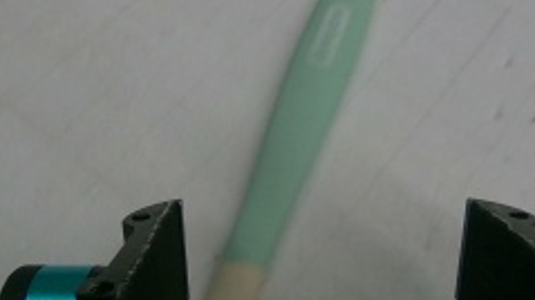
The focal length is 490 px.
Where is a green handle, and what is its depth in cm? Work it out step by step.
Pixel: (321, 68)
Edges: (276, 103), (330, 125)
Apparent size = sqrt((330 - 276)^2 + (125 - 103)^2) = 58 px
Physical size ≈ 1.7 cm
Depth = focal length * physical size / apparent size = 490 * 1.7 / 58 = 14.4 cm
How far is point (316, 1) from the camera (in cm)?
15.5
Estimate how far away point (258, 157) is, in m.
0.133
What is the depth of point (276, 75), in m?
0.144
